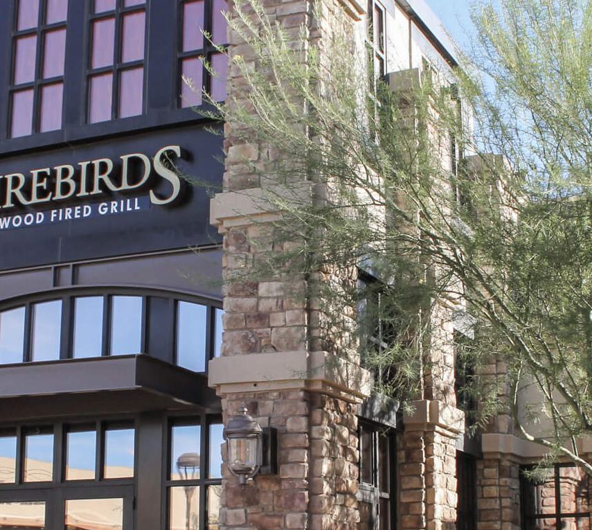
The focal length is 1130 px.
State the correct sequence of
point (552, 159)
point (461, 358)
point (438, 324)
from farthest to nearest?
1. point (461, 358)
2. point (438, 324)
3. point (552, 159)

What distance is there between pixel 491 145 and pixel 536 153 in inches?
18.4

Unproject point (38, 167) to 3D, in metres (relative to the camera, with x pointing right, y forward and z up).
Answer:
(-2.69, 12.18, 1.01)

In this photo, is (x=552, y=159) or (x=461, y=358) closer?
(x=552, y=159)

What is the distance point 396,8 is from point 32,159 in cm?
460

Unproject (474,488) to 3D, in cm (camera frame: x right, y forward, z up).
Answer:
(221, 1383, -276)

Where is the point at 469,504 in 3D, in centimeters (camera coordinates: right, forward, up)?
(214, 1370, -294)

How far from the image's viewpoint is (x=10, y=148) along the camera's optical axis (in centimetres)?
1225

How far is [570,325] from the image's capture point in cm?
923

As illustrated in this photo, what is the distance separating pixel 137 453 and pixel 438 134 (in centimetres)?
412

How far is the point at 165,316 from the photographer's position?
1116 cm

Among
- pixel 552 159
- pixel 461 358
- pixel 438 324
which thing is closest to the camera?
pixel 552 159

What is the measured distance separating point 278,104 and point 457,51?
170 centimetres

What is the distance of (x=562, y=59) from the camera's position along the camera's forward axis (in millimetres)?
9365

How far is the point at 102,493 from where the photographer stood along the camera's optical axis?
35.5 feet

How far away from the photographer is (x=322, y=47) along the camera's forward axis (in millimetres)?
10570

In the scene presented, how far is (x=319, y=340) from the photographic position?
32.5 feet

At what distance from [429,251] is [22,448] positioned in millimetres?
4558

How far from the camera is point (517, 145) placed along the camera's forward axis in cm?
976

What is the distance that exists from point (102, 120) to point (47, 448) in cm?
340

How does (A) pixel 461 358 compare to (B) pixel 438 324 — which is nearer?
(B) pixel 438 324

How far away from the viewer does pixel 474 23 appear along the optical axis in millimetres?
10145
